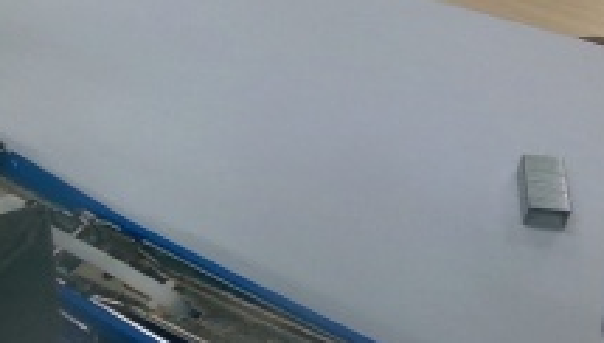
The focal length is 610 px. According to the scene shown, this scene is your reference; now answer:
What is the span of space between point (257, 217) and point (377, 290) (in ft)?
0.149

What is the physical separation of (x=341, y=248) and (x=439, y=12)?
0.141 m

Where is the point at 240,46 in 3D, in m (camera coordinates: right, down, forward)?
(-0.026, -0.053, 0.261)

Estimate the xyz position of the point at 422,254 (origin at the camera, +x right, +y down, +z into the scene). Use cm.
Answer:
(3.6, 2.5, 18.4)

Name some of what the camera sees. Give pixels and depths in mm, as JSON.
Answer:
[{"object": "stapler", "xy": [144, 276], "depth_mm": 139}]

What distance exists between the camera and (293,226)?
19.2 cm

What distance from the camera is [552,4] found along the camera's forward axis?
0.323m

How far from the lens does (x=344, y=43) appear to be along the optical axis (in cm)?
26.1

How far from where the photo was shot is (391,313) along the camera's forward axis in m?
0.170

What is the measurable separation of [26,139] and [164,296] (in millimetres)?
119

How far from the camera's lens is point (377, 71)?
0.247 meters

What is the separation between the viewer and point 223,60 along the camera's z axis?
0.833 ft

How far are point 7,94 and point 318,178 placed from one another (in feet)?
0.438

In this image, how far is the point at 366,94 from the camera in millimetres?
237

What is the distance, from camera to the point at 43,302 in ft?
0.257

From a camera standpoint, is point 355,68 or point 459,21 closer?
point 355,68

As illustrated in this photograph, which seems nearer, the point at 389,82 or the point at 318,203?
the point at 318,203

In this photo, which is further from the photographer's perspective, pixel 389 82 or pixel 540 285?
pixel 389 82
